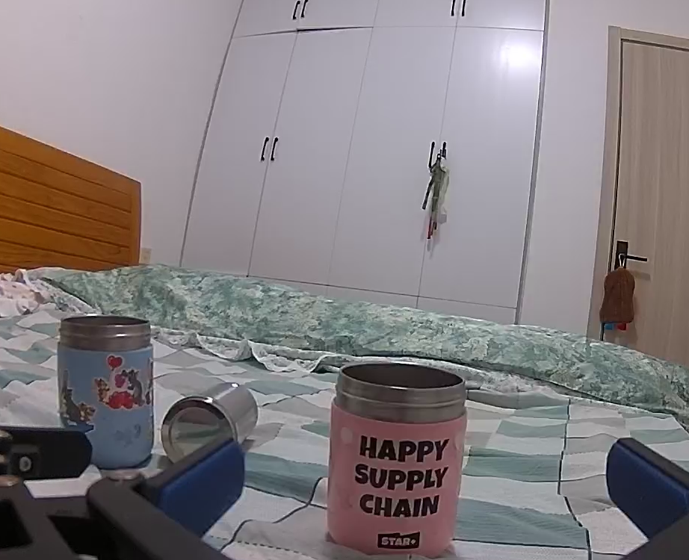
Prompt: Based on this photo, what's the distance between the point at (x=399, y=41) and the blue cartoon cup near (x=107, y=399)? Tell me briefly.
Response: About 8.5 ft, straight-line.

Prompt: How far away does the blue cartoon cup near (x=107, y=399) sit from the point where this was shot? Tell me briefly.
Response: That's 1.3 ft.

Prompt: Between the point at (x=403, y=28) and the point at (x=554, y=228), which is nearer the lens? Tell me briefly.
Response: That's the point at (x=554, y=228).

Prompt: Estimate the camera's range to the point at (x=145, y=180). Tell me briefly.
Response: Estimated at 8.4 ft.

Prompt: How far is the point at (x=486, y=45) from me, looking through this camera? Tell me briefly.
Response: Somewhere near 8.0 ft.

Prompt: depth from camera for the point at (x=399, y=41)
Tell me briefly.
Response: About 8.5 ft.

